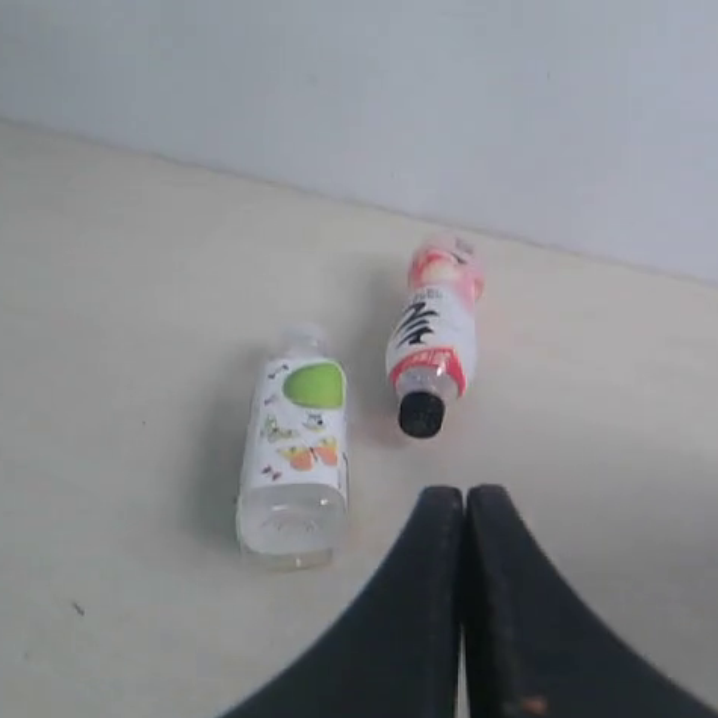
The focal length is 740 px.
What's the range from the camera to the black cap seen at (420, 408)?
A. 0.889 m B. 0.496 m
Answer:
B
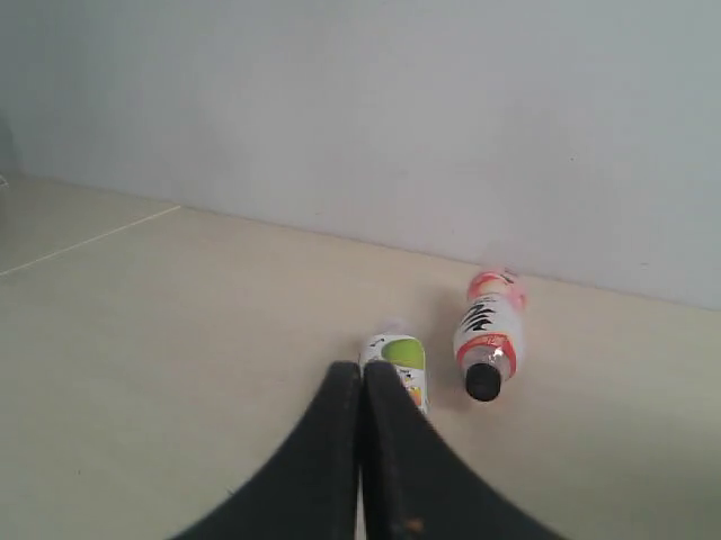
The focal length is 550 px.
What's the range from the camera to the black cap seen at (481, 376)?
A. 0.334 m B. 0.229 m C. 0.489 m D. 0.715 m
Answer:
C
